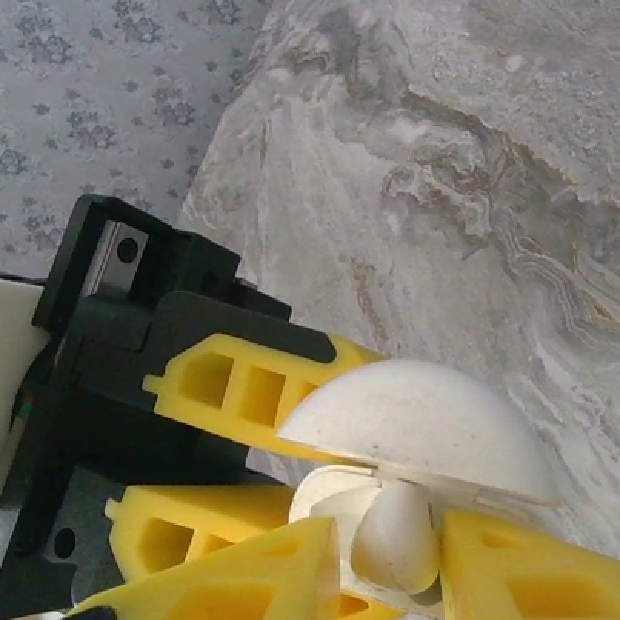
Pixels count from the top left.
Next, the distance between the lid at x=420, y=420 and the loose earbud at x=394, y=542. Reply in plain English.
=> Taking depth into account, the lid and the loose earbud are 18 mm apart.
please estimate depth for the lid
Reply in plain English.
=> From the viewpoint of this photo, the lid is 92 mm away.
The loose earbud: how wide? Reply in plain English.
=> In reality, the loose earbud is 12 mm wide.
